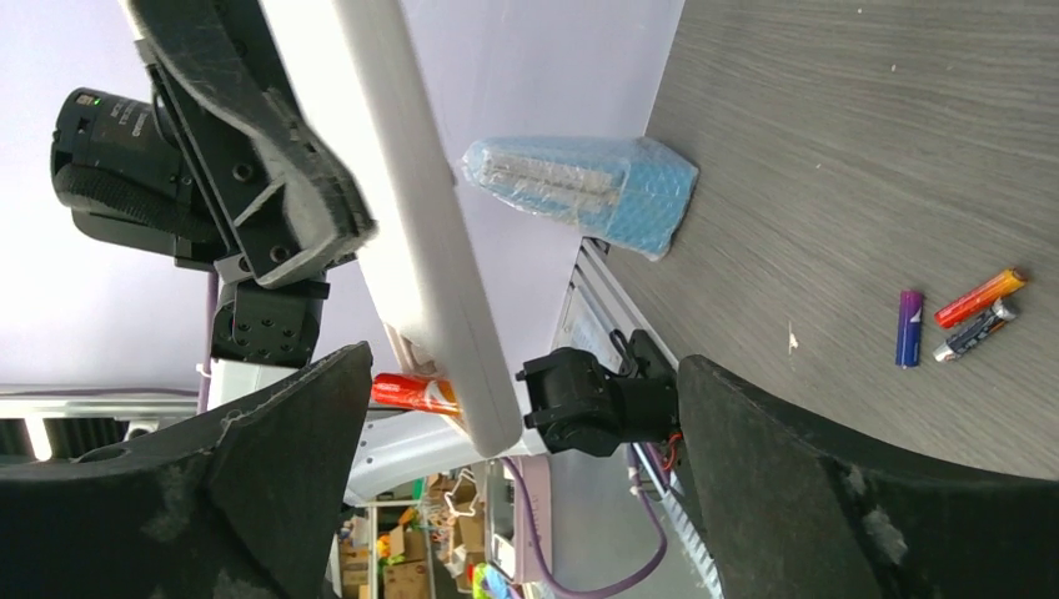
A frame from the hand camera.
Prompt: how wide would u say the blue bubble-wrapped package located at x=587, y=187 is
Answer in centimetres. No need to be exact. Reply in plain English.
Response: The breadth of the blue bubble-wrapped package located at x=587, y=187 is about 9 centimetres.

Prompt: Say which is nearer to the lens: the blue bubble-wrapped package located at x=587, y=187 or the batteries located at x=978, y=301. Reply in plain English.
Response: Of the blue bubble-wrapped package located at x=587, y=187 and the batteries located at x=978, y=301, nearest the camera position is the batteries.

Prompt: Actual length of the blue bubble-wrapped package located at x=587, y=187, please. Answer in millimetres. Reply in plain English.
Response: Taking its longest dimension, the blue bubble-wrapped package located at x=587, y=187 measures about 203 millimetres.

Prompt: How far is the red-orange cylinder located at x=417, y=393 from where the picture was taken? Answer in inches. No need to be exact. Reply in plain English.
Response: The camera sees the red-orange cylinder located at x=417, y=393 at a depth of 6 inches.

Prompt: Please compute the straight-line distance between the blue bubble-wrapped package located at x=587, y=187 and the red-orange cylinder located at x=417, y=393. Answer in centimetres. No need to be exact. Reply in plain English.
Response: Taking depth into account, the blue bubble-wrapped package located at x=587, y=187 and the red-orange cylinder located at x=417, y=393 are 39 centimetres apart.

